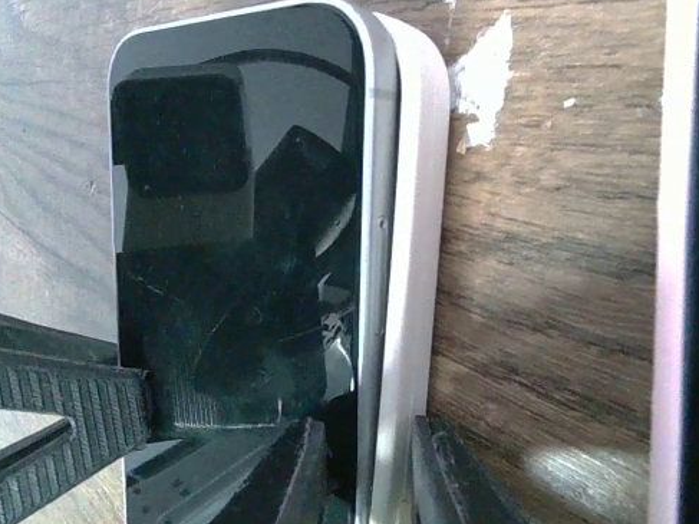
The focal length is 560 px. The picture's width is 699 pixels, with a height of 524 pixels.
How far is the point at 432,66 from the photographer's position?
0.085 meters

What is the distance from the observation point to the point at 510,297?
0.287ft

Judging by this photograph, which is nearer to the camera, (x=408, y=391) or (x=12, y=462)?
(x=408, y=391)

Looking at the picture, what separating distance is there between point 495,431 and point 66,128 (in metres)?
0.185

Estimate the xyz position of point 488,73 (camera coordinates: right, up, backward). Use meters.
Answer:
(0.022, 0.030, -0.087)

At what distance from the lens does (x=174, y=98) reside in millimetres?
108

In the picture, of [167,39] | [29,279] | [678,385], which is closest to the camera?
[678,385]

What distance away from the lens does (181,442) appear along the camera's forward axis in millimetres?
121

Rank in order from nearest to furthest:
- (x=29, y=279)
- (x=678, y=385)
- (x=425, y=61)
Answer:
1. (x=678, y=385)
2. (x=425, y=61)
3. (x=29, y=279)

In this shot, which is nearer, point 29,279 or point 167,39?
point 167,39

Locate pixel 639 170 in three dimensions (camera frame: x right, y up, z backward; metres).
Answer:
(0.039, 0.012, -0.073)

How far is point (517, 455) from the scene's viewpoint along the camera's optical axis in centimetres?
8.9

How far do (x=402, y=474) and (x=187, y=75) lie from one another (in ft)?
0.269

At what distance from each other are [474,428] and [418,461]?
1.8cm

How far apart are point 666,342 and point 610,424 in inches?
0.87

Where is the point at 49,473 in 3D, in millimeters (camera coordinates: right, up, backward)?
(-62, -44, -118)

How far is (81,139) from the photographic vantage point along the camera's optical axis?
0.195 m

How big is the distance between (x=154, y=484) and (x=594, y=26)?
0.127 metres

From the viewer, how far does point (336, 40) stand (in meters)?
0.084

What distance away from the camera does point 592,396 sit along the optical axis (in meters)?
0.080

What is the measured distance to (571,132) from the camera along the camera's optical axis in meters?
0.079

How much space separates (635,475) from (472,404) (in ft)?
0.086

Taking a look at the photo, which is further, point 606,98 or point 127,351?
point 127,351
